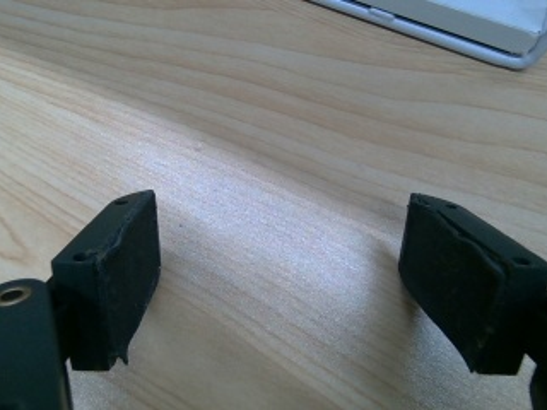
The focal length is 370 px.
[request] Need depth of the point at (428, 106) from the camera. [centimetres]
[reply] approximately 13.7 centimetres
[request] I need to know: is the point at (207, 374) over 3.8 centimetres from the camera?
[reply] yes
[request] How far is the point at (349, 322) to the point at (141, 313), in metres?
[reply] approximately 0.053 metres
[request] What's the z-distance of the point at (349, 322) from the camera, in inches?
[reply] approximately 3.9 inches
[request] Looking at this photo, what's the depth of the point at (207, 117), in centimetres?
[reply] approximately 13.0 centimetres
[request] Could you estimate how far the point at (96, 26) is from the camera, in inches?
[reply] approximately 5.9 inches
